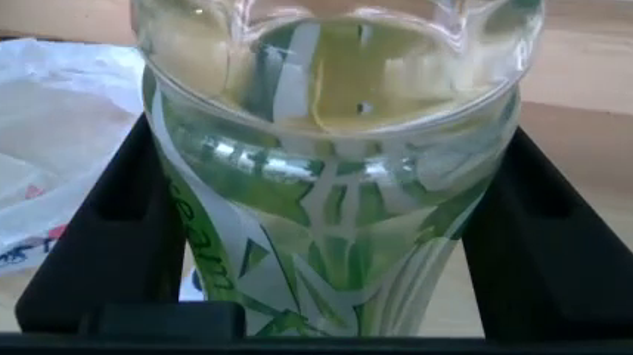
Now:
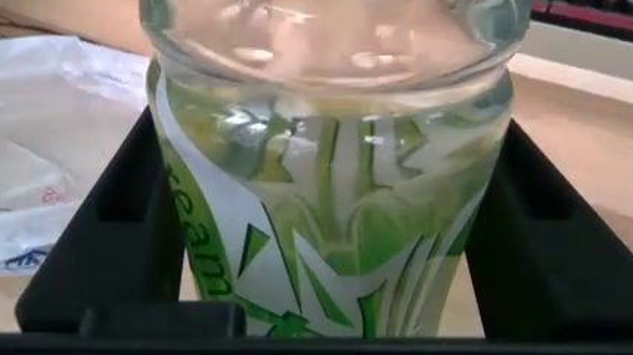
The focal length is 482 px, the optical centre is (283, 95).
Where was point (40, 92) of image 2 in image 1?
[9, 97]
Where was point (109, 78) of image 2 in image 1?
[74, 72]
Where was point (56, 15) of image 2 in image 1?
[24, 22]
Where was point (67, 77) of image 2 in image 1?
[33, 79]
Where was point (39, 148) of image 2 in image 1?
[18, 151]
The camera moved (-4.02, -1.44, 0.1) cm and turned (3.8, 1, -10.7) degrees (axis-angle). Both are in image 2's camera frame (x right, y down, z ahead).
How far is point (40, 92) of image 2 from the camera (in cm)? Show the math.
Same point in image 1: (9, 97)
Lens distortion: small
With the camera's turn undone = (9, 97) rotated by (-3.8, -1, 10.7) degrees = (0, 77)
Disparity in x = 0 - 40 = -40 px
Pixels from centre = 0 - 283 = -283 px
Depth = (focal length * move right - pixels from centre * move ahead) / disparity = (482 * (-4.02) - (-283) * 0.1) / (-40) = (-1937.64 - (-28.3)) / (-40) = -1909.34 / (-40) = 47.7 cm
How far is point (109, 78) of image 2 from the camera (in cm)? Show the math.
Same point in image 1: (74, 72)
Lens distortion: small
With the camera's turn undone = (74, 72) rotated by (-3.8, -1, 10.7) degrees = (70, 64)
Disparity in x = 70 - 109 = -39 px
Pixels from centre = 70 - 283 = -213 px
Depth = (focal length * move right - pixels from centre * move ahead) / disparity = (482 * (-4.02) - (-213) * 0.1) / (-39) = (-1937.64 - (-21.3)) / (-39) = -1916.34 / (-39) = 49.1 cm
